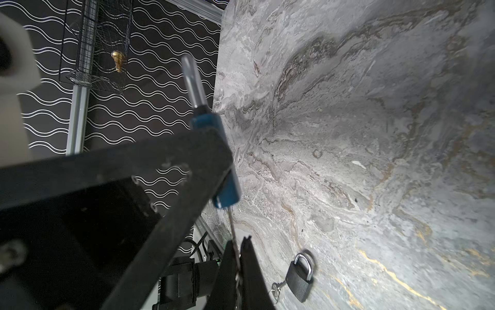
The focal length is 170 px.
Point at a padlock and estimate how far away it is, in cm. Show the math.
Location: (298, 278)
Opposite edges: (294, 294), (307, 255)
Apparent size = sqrt((307 - 294)^2 + (294 - 255)^2) = 41 px
Real size: about 5.2 cm
Depth = focal length * real size / apparent size = 170 * 5.2 / 41 = 21.6 cm
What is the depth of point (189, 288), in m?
0.35
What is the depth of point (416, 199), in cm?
13.8
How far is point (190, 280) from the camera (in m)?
0.36
